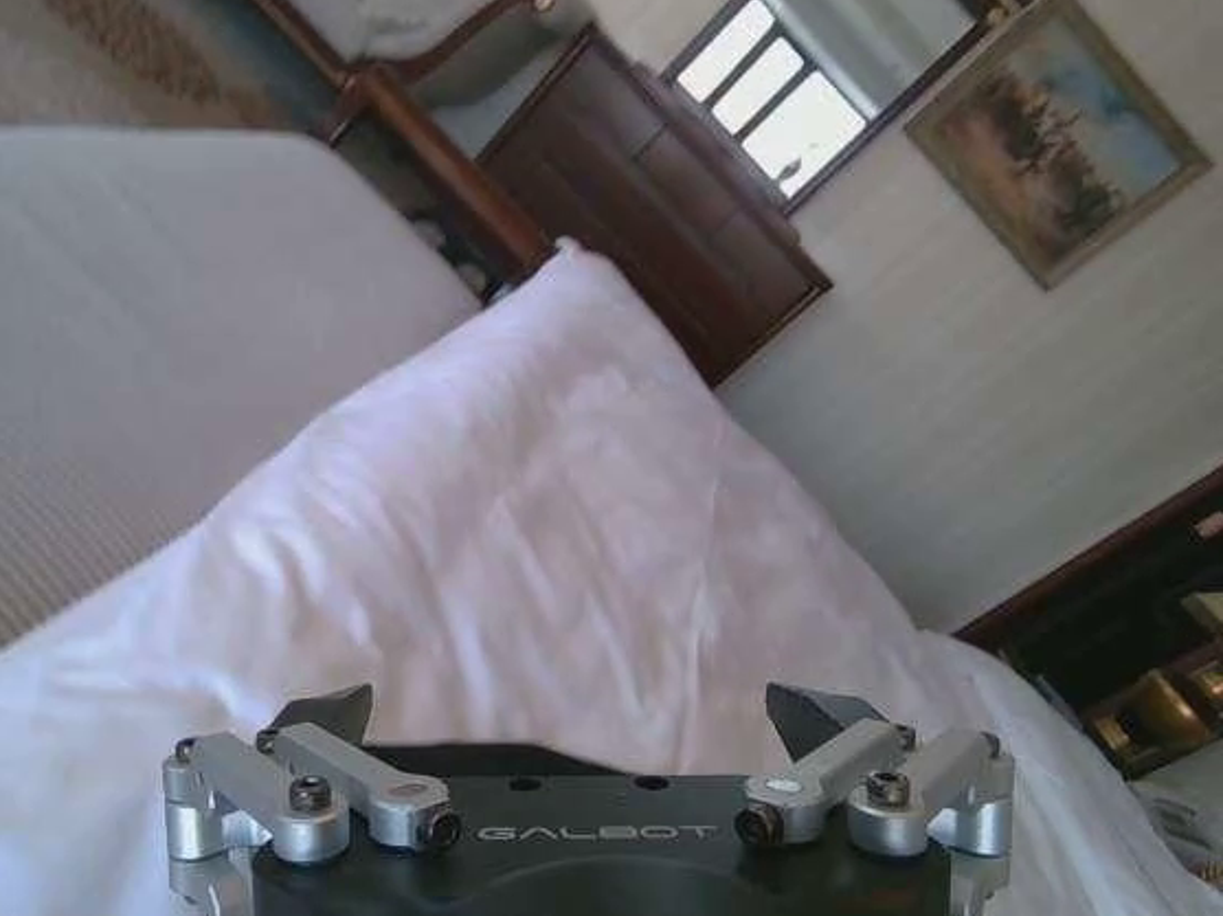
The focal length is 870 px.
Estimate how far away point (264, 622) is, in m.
0.420
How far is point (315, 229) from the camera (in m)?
1.216
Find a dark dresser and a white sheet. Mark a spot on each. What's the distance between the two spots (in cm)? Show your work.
Dark dresser: pixel (604, 157), depth: about 285.8 cm
White sheet: pixel (532, 537), depth: about 67.1 cm
Difference across the image: about 120.2 cm
Depth difference = 285.8 - 67.1 = 218.7 cm
Straight-line distance = sqrt(difference across the image^2 + depth difference^2) = sqrt(120.2^2 + 218.7^2) = 249.6 cm
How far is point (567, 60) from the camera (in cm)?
277.2
